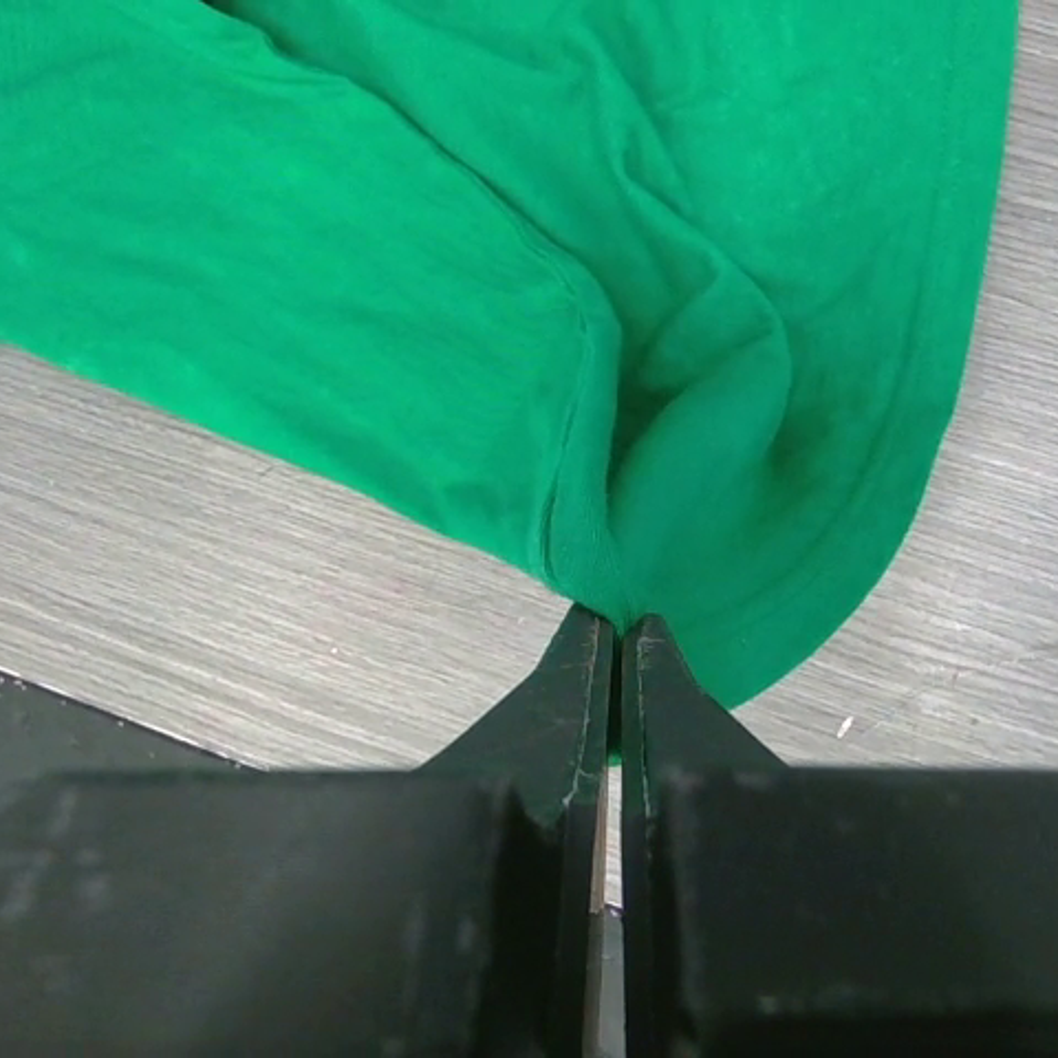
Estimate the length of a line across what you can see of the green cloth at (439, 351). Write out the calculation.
Real size ≈ 33.5 cm
Endpoints: (31, 351), (964, 351)
Size in the image = 964 - 31 = 933 px
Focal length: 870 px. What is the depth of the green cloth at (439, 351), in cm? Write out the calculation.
Distance = focal length · real size / size in the image = 870 · 33.5 / 933 = 31.2 cm
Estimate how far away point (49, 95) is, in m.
0.310
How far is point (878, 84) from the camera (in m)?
0.279
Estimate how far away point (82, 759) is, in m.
0.349
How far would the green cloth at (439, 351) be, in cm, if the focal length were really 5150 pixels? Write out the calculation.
Distance = focal length · real size / size in the image = 5150 · 33.5 / 933 = 184.9 cm
